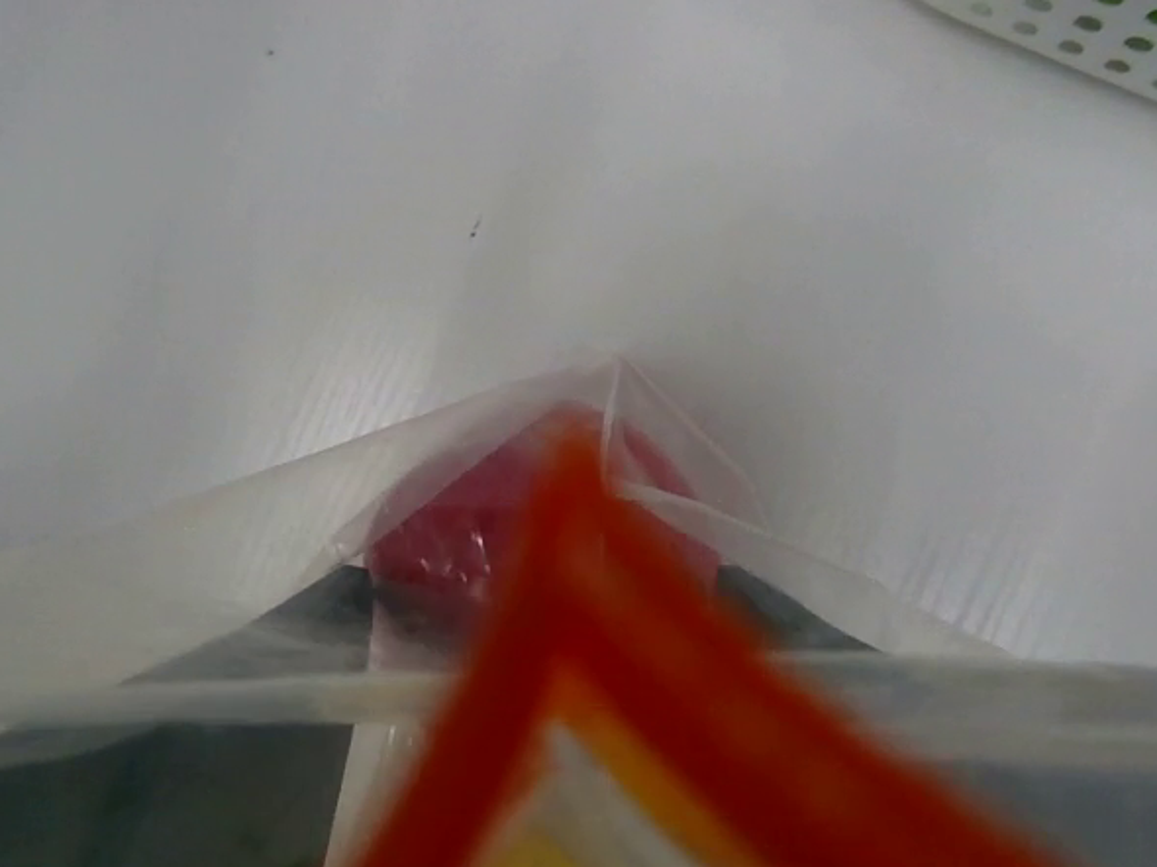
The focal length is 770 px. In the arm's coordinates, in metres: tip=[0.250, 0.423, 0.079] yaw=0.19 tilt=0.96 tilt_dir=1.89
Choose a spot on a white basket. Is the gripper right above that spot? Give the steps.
White basket: at (1130, 44)
Going straight down, the gripper lands at: (583, 568)
Error right in the picture ≈ 0.124 m
Error up in the picture ≈ 0.118 m
Picture right, in the arm's axes = (cos(yaw), sin(yaw)) = (cos(0.19), sin(0.19)) = (0.982, 0.189)
Picture up, in the arm's axes = (-sin(yaw), cos(yaw)) = (-0.189, 0.982)
Move = error right * picture right + error up * picture up = 0.124 * (0.982, 0.189) + 0.118 * (-0.189, 0.982) = (0.099, 0.139) m
New position = tip + move = (0.250, 0.423) + (0.099, 0.139) = (0.349, 0.562) m
Length of the move = sqrt(0.099^2 + 0.139^2) = 0.171 m
Lined up (within 0.02 m)? 0.171 >= 0.02, so no
